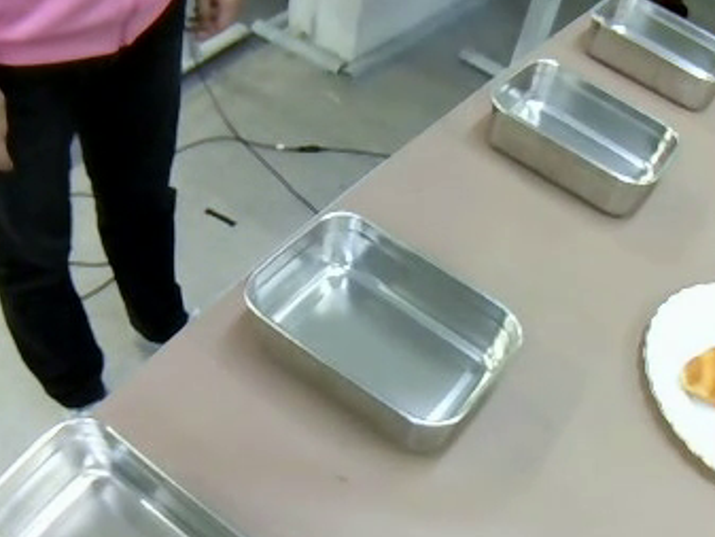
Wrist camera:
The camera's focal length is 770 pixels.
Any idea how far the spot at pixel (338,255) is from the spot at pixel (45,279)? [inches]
about 28.7 in
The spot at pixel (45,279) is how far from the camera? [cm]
about 115.8 cm
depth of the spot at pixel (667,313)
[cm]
about 63.7 cm
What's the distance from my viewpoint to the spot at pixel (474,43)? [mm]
about 2571 mm
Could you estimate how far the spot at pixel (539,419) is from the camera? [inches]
about 22.3 in
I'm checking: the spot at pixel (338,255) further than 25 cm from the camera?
yes
